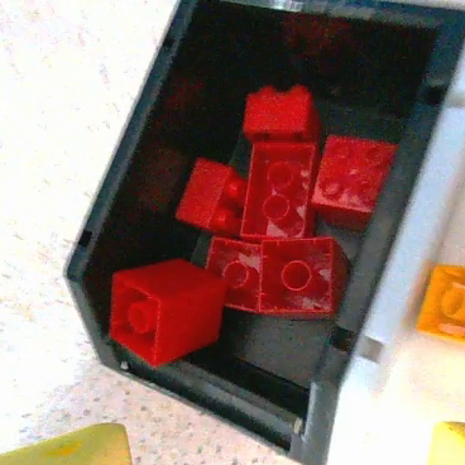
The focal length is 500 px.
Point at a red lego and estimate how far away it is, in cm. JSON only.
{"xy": [166, 303], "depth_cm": 19.8}
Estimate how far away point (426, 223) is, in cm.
16.2
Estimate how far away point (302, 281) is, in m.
0.224
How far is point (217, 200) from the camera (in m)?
0.236
